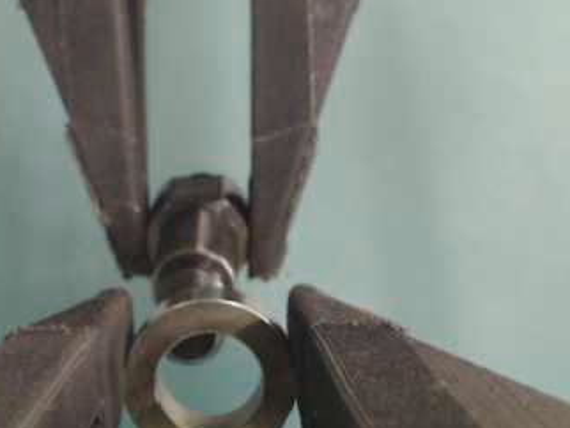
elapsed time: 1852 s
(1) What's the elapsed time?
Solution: 1852 s
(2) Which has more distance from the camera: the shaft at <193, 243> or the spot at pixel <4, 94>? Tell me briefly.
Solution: The spot at pixel <4, 94>.
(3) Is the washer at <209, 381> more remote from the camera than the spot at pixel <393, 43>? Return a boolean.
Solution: false
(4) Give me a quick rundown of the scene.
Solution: Two pairs of dark tapered gripper fingers are in view against a plain pale teal background. The upper pair is around a dark metal bolt-like part, and the lower pair is on either side of a shiny metal ring. The ring sits close to the end of the bolt-like part and partly overlaps it in view.
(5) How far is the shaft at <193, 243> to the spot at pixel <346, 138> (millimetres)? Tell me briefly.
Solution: The distance is about 143 mm.
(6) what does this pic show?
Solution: Dark gripper fingers are positioned around a metal ring and a bolt-like metal part over a pale teal background.
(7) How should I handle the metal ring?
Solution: Grip it gently by its outer rim and keep the hole clear.
